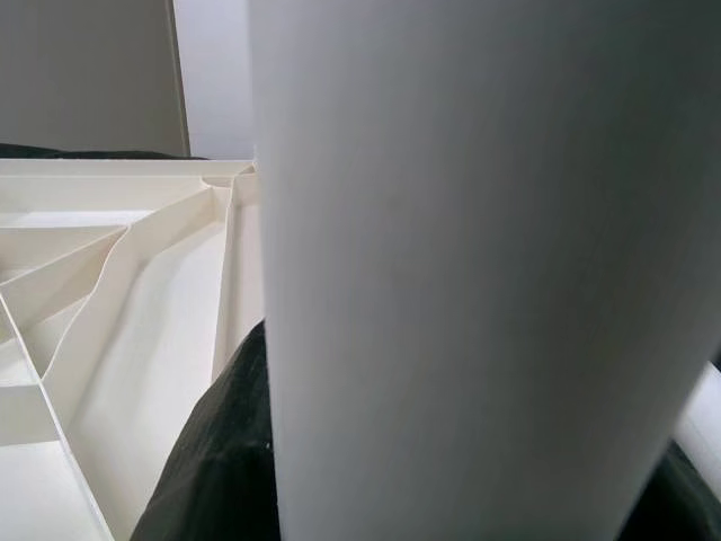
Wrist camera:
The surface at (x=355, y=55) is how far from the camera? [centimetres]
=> 4.5
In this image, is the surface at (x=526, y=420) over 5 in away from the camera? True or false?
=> False.
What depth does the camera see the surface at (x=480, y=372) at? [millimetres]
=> 55
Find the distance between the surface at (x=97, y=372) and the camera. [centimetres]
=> 20.1
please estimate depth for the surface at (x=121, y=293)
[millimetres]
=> 267
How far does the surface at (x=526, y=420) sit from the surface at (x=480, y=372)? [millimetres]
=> 10
